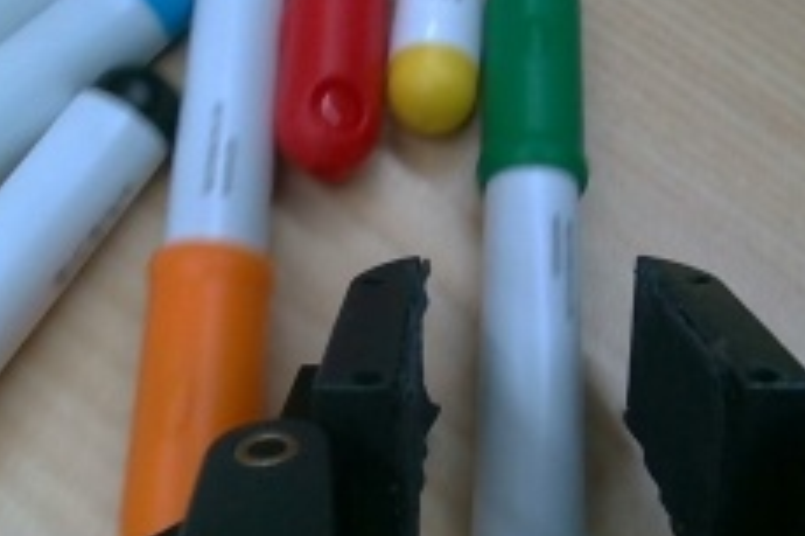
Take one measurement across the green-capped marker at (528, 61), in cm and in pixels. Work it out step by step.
Actual size ≈ 1.5 cm
Endpoints: (485, 60), (579, 63)
Size in pixels = √((579 − 485)² + (63 − 60)²) = 94 px
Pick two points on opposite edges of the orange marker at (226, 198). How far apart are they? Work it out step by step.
Actual size ≈ 1.4 cm
Endpoints: (171, 192), (268, 204)
Size in pixels = √((268 − 171)² + (204 − 192)²) = 98 px
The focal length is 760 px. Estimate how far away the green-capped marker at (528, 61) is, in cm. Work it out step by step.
Depth = focal length × actual size ÷ size in pixels = 760 × 1.5 ÷ 94 = 12.1 cm
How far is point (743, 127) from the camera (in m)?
0.135
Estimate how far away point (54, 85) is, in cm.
11.5
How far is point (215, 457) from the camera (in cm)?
6.5
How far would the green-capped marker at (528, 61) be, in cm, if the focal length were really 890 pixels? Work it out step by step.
Depth = focal length × actual size ÷ size in pixels = 890 × 1.5 ÷ 94 = 14.2 cm
